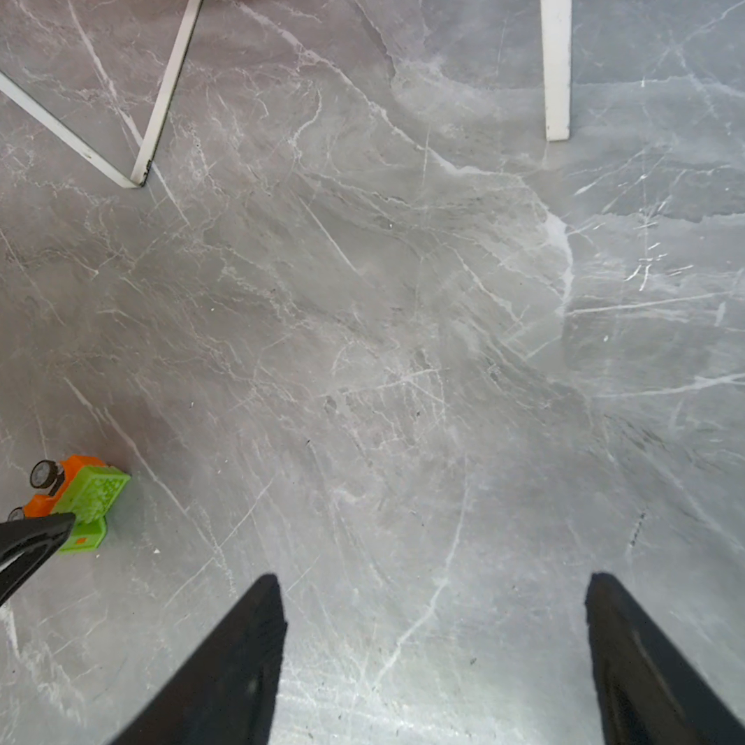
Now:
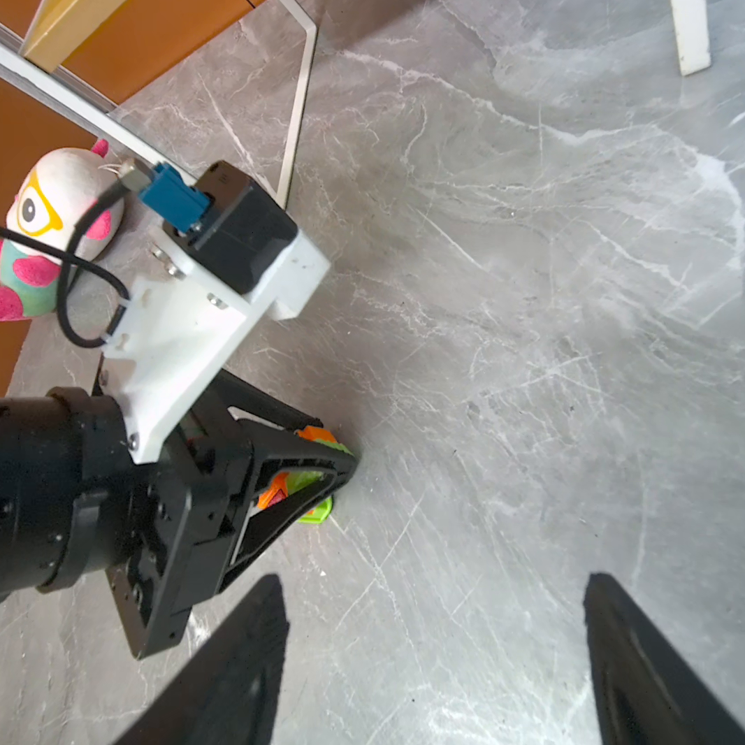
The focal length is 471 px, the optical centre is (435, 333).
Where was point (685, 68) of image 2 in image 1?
[549, 136]
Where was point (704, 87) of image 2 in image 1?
[562, 155]
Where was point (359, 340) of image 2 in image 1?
[222, 318]
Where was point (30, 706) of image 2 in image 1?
out of view
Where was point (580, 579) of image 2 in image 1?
[404, 561]
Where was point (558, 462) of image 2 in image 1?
[400, 460]
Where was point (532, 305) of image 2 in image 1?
[397, 315]
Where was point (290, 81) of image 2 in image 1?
[173, 15]
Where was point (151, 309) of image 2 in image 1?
moved
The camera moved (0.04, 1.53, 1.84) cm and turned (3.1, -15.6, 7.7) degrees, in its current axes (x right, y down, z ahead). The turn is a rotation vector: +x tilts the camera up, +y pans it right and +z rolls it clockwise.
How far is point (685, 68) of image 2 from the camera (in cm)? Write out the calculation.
Match in image 1: (549, 136)
Lens distortion: small, but non-square pixels can throw off triangulation
Depth ≈ 21.6 cm
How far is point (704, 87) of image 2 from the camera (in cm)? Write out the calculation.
Match in image 1: (562, 155)
Lens distortion: small, but non-square pixels can throw off triangulation
Depth ≈ 21.3 cm
